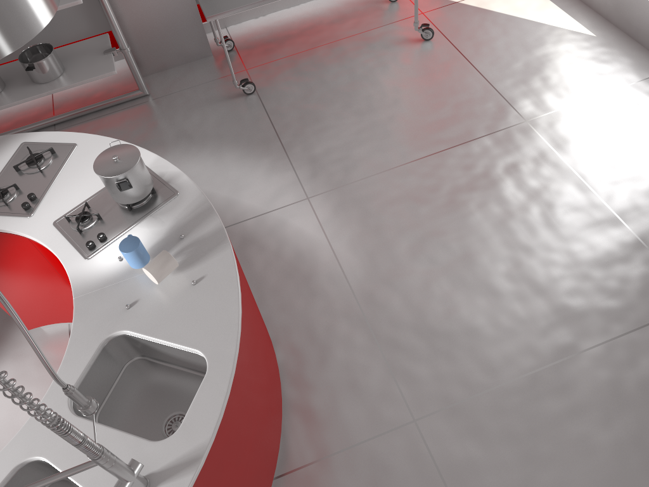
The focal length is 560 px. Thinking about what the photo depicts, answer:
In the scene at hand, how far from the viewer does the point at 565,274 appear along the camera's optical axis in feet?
9.47

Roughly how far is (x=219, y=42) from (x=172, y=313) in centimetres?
311

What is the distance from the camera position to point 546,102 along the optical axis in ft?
12.1

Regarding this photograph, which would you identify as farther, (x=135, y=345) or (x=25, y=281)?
(x=25, y=281)

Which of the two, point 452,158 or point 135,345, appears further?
point 452,158

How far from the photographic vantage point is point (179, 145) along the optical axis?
3.90 m

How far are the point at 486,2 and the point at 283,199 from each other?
250 centimetres

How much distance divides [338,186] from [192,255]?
4.99ft

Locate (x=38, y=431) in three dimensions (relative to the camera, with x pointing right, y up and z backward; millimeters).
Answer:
(-897, -589, -1763)

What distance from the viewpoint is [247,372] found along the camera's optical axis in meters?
1.97

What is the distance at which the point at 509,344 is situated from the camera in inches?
106

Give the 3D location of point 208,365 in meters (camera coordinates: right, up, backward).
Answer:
(-0.38, -0.40, -1.83)

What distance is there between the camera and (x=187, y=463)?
1.64 meters

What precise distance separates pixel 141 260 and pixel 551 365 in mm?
1873

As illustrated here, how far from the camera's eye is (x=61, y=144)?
104 inches

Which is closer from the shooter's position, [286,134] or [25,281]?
[25,281]

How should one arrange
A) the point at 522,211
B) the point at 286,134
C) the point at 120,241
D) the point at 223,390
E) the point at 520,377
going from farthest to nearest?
the point at 286,134, the point at 522,211, the point at 520,377, the point at 120,241, the point at 223,390

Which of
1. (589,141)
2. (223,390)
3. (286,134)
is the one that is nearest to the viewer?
(223,390)

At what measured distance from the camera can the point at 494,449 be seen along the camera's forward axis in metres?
2.40

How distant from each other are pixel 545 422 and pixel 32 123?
3947 millimetres

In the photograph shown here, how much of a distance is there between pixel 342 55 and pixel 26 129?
2.43 m

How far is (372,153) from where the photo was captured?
11.8 feet

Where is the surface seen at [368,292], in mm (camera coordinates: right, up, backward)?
(233, -259, -2968)
